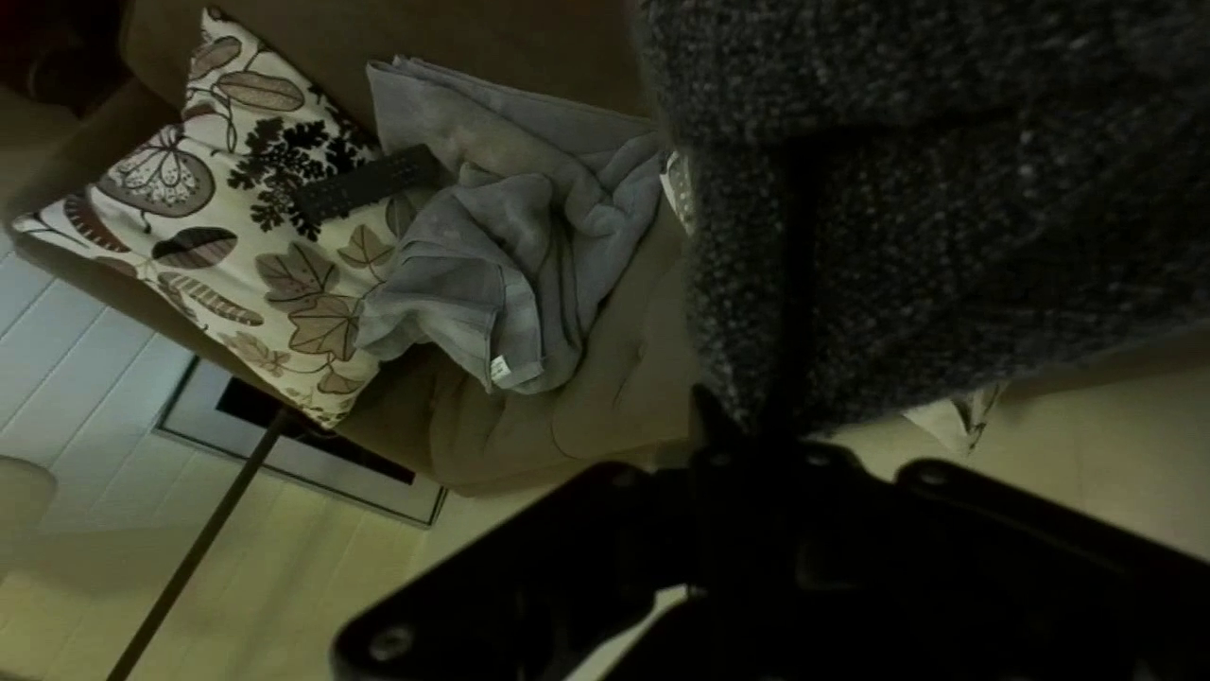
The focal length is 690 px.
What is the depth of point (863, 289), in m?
0.12
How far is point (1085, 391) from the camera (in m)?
0.56
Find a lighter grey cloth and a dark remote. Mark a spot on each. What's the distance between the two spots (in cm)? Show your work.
Lighter grey cloth: pixel (510, 256), depth ≈ 84.0 cm
Dark remote: pixel (368, 184), depth ≈ 84.3 cm
Difference in the image plane ≈ 19.4 cm
Depth difference = 84.3 − 84.0 = 0.3 cm
Distance = √(difference in the image plane² + depth difference²) = √(19.4² + 0.3²) = 19.4 cm
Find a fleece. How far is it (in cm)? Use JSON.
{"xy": [945, 246], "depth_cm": 11.4}
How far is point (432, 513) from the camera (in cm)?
140.5
